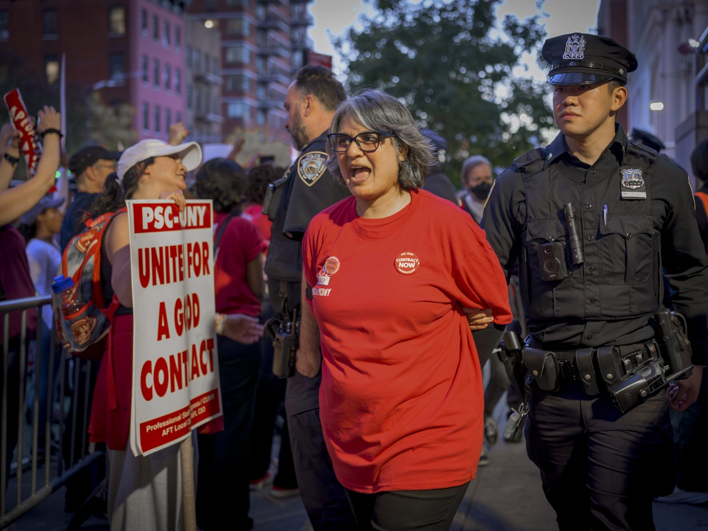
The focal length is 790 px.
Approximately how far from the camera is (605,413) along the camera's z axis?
10.7ft

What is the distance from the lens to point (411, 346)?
110 inches

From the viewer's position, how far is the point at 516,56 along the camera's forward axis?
26662mm

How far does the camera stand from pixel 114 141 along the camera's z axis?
4600cm

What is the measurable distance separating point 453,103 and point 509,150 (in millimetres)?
2350

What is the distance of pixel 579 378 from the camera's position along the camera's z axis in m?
3.26

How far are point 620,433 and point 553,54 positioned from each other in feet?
5.46

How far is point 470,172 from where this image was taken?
7659mm

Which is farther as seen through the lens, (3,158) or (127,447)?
(3,158)

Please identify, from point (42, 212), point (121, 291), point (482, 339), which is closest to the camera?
point (482, 339)

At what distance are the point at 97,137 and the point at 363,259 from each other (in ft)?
147

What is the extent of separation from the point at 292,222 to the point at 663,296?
1.76 meters

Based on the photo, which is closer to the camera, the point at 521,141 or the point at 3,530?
the point at 3,530

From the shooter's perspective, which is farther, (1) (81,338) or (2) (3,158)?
(2) (3,158)

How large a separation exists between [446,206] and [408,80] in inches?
940

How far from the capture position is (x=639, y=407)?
323 cm

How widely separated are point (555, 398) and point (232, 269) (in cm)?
249

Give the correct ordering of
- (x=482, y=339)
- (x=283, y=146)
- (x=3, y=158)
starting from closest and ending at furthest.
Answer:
(x=482, y=339) → (x=3, y=158) → (x=283, y=146)

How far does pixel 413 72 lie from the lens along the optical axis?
26.2 metres

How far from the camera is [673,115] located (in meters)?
22.7

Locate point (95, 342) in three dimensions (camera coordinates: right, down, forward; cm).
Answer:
(-135, 41, 419)

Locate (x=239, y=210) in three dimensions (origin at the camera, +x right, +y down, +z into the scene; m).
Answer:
(-0.80, -0.38, 5.55)

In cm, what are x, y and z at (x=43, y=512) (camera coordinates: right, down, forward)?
(-214, 169, 550)
